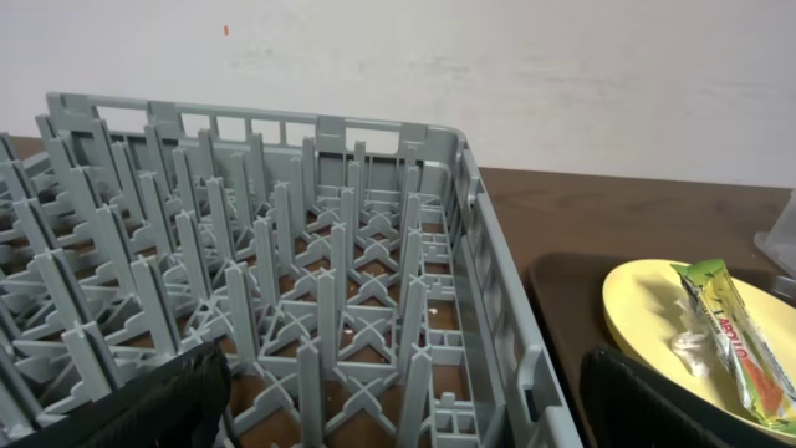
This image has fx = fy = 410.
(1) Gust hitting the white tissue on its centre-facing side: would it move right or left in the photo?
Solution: right
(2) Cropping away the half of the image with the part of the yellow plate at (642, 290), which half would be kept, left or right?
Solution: left
